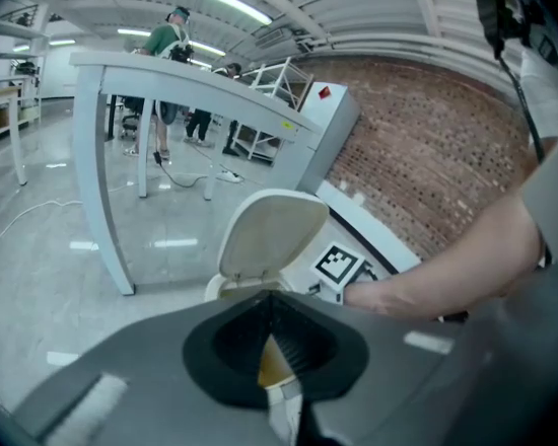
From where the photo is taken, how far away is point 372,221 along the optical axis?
1719 mm

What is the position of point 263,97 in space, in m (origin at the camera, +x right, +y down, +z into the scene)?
(-0.029, -0.265, 0.266)

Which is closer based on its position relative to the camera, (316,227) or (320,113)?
(316,227)

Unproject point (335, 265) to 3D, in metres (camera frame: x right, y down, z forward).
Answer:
(0.089, 0.066, 0.231)

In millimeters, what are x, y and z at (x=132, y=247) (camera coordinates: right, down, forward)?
(-725, 131, 569)

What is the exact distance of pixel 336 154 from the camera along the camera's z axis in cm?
196.6

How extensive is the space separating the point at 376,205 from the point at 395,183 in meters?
0.325

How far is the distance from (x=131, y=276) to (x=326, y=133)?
2.039 metres

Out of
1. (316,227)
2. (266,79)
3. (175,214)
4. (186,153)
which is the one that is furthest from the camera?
(266,79)

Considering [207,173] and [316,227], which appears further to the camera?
[207,173]

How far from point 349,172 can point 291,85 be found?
2309 millimetres

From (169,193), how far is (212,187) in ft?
1.135

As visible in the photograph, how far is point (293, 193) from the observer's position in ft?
0.713

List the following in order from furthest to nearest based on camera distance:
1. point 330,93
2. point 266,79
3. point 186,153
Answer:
point 266,79 > point 186,153 > point 330,93

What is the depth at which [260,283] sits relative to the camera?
0.354m

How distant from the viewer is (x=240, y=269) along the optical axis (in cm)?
29.5

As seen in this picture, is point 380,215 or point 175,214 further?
point 380,215

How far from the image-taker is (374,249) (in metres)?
1.683

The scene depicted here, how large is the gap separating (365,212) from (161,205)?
2085 millimetres

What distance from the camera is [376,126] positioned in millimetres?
1572

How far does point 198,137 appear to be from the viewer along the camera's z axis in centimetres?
217.5

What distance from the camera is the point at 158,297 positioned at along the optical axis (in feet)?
1.592

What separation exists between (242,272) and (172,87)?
14.84 inches
